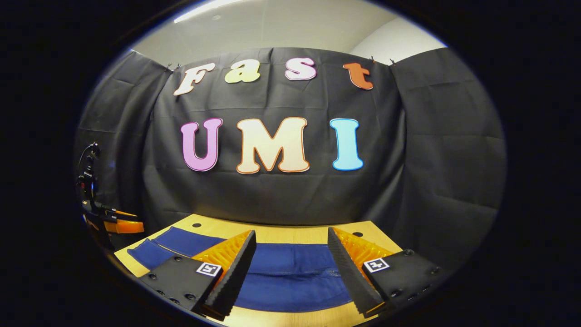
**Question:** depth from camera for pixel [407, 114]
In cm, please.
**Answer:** 67.3

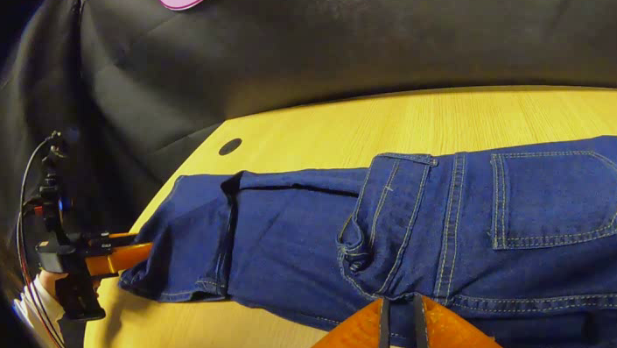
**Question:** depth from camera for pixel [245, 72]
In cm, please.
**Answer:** 53.9

